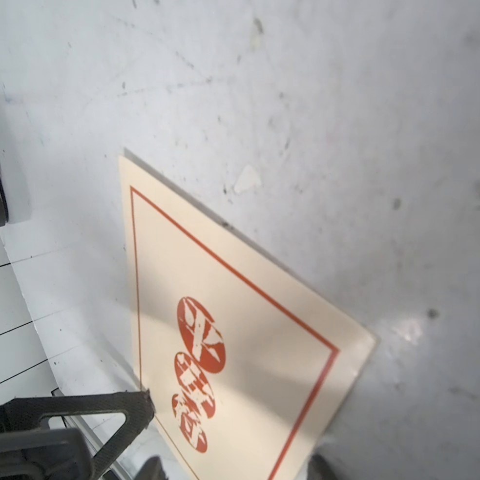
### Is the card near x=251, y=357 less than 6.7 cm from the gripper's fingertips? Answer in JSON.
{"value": true}

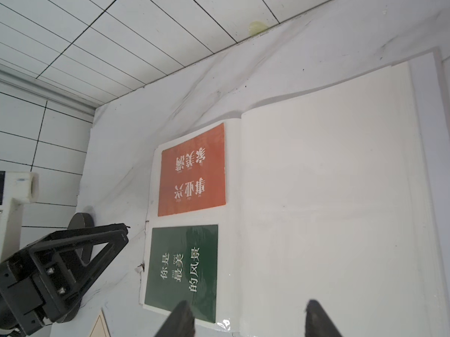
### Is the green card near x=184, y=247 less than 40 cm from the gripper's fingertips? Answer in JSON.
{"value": true}

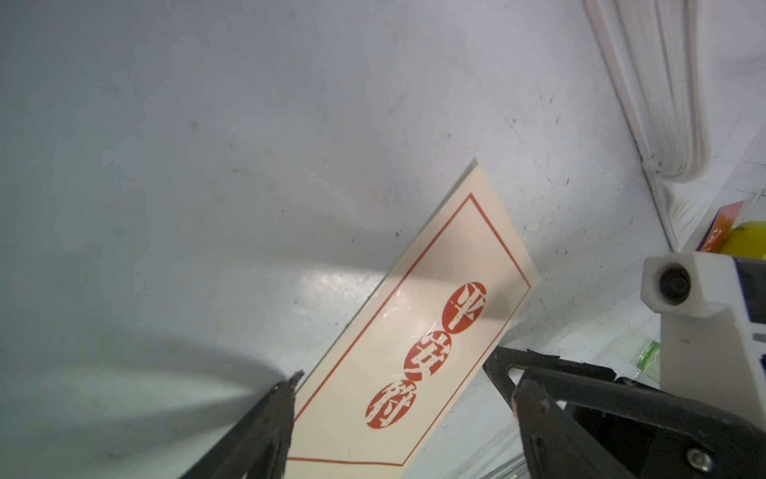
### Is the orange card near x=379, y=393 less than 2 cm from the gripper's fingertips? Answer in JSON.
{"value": false}

